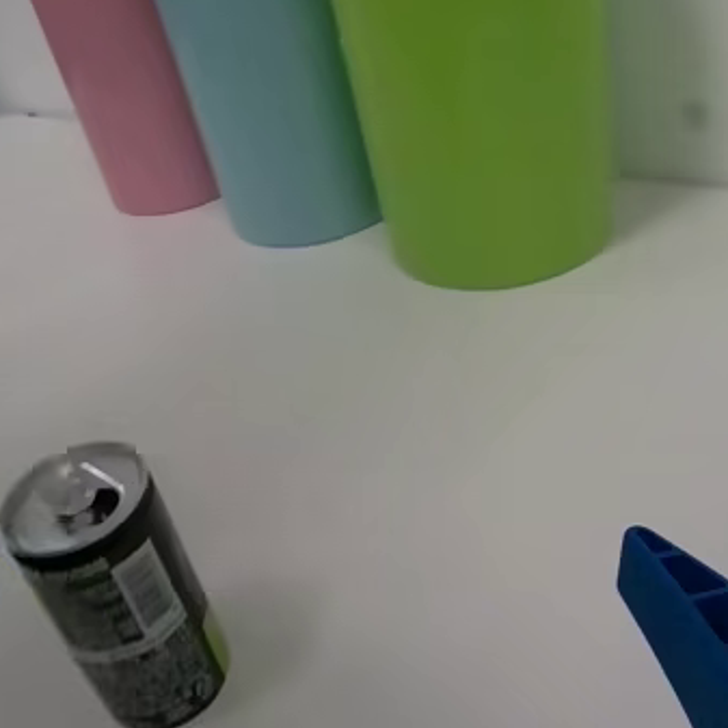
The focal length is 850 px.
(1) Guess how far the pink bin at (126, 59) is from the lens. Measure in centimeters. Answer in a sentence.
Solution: The estimated depth of the pink bin at (126, 59) from the camera is 66.6 centimeters.
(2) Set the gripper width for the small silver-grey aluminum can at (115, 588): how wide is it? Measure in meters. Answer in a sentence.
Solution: Width-wise, the small silver-grey aluminum can at (115, 588) comes in at 0.050 meters.
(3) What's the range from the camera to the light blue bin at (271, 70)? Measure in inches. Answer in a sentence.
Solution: The light blue bin at (271, 70) appears at a camera distance of 22.0 inches.
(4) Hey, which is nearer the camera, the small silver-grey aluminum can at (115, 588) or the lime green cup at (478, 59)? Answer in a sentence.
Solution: Of the small silver-grey aluminum can at (115, 588) and the lime green cup at (478, 59), the camera is closer to the small silver-grey aluminum can.
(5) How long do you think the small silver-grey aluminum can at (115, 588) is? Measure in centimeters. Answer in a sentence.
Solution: Lengthwise, the small silver-grey aluminum can at (115, 588) comes in at around 11.2 centimeters.
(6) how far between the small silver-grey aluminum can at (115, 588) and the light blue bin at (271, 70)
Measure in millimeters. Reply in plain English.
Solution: Straight-line distance, the small silver-grey aluminum can at (115, 588) to the light blue bin at (271, 70): 381 millimeters.
